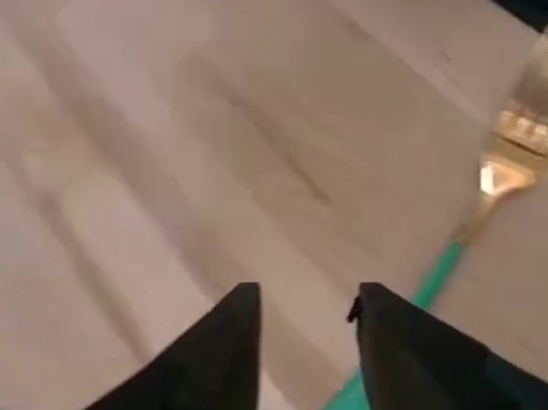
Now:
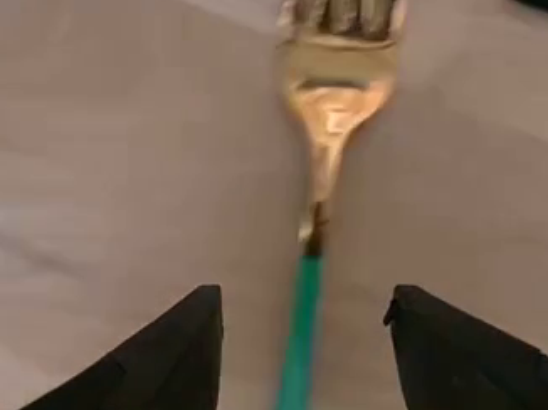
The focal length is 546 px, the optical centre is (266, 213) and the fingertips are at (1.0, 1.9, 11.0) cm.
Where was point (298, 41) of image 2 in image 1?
[498, 134]
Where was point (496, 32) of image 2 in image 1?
out of view
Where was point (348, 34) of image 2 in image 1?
[528, 141]
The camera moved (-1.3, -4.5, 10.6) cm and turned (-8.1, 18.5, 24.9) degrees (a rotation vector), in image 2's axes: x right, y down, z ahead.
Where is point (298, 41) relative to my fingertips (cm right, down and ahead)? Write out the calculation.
In image 1: (498, 134)
Lens distortion: small
Without the rotation = (498, 134) rotated by (8.1, -18.5, -24.9) degrees = (251, 11)
Shift in x = 251 - 298 = -47 px
Pixels from centre = 251 - 266 = -15 px
Depth = (focal length × move right - pixels from centre × move ahead) / shift = (546 × (-1.3) - (-15) × 10.6) / (-47) = (-709.8 - (-159)) / (-47) = -550.8 / (-47) = 11.7 cm
Right of the camera = (x - centre x) × depth / focal length = (298 - 266) × 11.7 / 546 = 0.7 cm
Down from the camera = (y - centre y) × depth / focal length = (41 - 213) × 11.7 / 546 = -3.7 cm
Offset = (right, down, depth) - fingertips = (0.7, -3.7, 11.7) - (1.0, 1.9, 11.0) = (-0.3, -5.6, 0.7) cm
Between the fingers? no
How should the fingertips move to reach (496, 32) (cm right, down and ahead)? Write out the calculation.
In image 1: out of view, so can't triangulate
Depth ≈ 12.3 cm
Right of the camera = (x - centre x) × depth / focal length = (496 - 266) × 12.3 / 546 = 5.2 cm
Down from the camera = (y - centre y) × depth / focal length = (32 - 213) × 12.3 / 546 = -4.1 cm
Offset = (right, down, depth) - fingertips = (5.2, -4.1, 12.3) - (1.0, 1.9, 11.0) = (4.2, -6.0, 1.3) cm
Between the fingers? no
